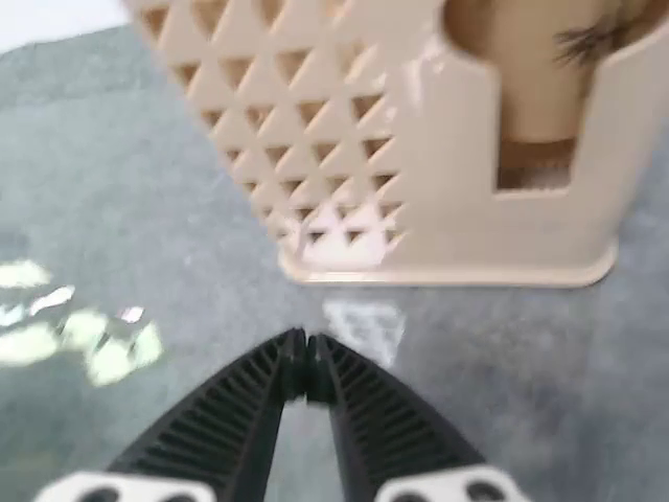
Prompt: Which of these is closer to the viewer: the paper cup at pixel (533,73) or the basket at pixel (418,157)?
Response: The paper cup.

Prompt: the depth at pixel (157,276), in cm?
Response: About 24.3 centimeters.

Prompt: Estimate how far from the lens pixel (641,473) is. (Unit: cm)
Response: About 15.4 centimeters.

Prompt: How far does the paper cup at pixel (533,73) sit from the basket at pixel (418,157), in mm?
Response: About 40 millimeters.

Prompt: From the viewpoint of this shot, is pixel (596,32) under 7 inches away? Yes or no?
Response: Yes.

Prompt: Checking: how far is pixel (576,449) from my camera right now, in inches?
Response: About 6.4 inches.

